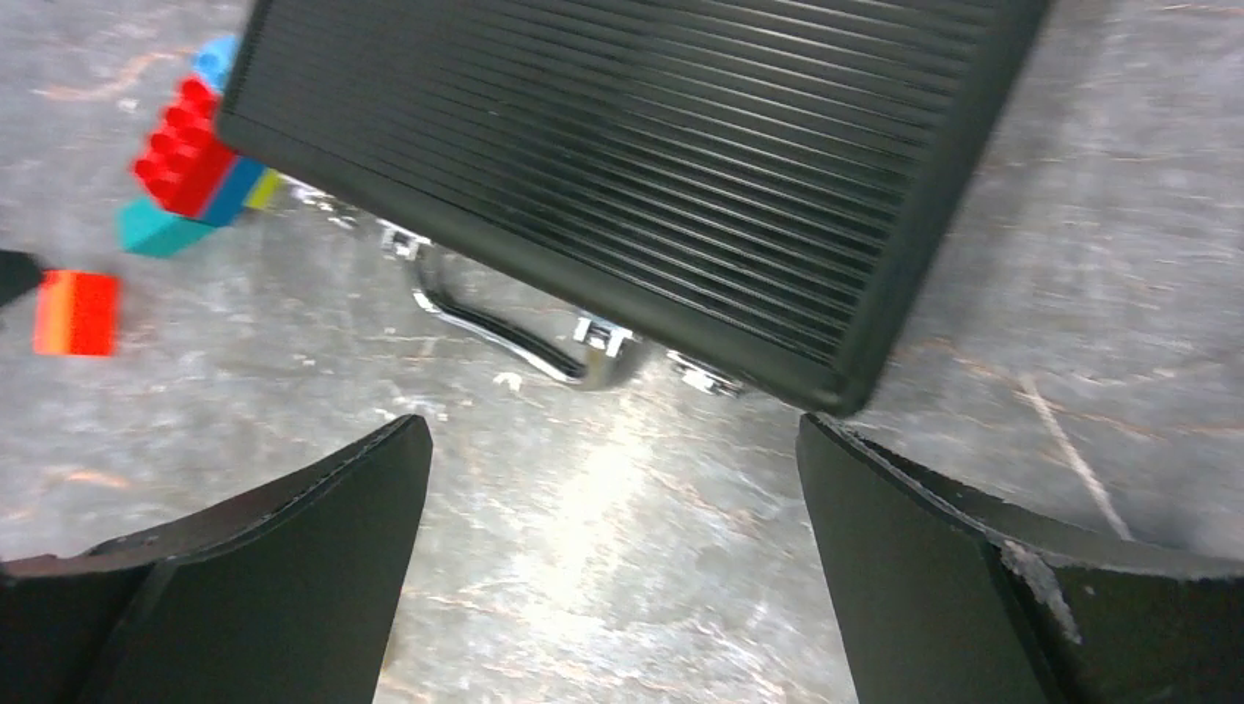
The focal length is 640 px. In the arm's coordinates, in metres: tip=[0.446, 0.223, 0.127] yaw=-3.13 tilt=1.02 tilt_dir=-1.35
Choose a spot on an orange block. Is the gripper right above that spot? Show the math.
Orange block: pixel (79, 297)
Going straight down, the gripper lands at: (710, 422)
Offset right in the image ≈ -0.377 m
Offset up in the image ≈ 0.076 m
Image right, in the arm's axes = (cos(yaw), sin(yaw)) = (cos(-3.13), sin(-3.13)) = (-1.000, -0.012)
Image up, in the arm's axes = (-sin(yaw), cos(yaw)) = (0.012, -1.000)
Move = offset right × image right + offset up × image up = -0.377 × (-1.000, -0.012) + 0.076 × (0.012, -1.000) = (0.378, -0.071) m
New position = tip + move = (0.446, 0.223) + (0.378, -0.071) = (0.824, 0.152) m
Length of the move = √(0.378² + (-0.071)²) = 0.385 m
Lined up (within 0.02 m)? 0.385 ≥ 0.02, so no
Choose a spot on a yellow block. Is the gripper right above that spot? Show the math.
Yellow block: pixel (266, 189)
Going straight down, the gripper lands at: (710, 422)
Offset right in the image ≈ -0.244 m
Offset up in the image ≈ 0.129 m
Image right, in the arm's axes = (cos(yaw), sin(yaw)) = (cos(-3.13), sin(-3.13)) = (-1.000, -0.012)
Image up, in the arm's axes = (-sin(yaw), cos(yaw)) = (0.012, -1.000)
Move = offset right × image right + offset up × image up = -0.244 × (-1.000, -0.012) + 0.129 × (0.012, -1.000) = (0.246, -0.126) m
New position = tip + move = (0.446, 0.223) + (0.246, -0.126) = (0.692, 0.097) m
Length of the move = √(0.246² + (-0.126)²) = 0.276 m
Lined up (within 0.02 m)? 0.276 ≥ 0.02, so no
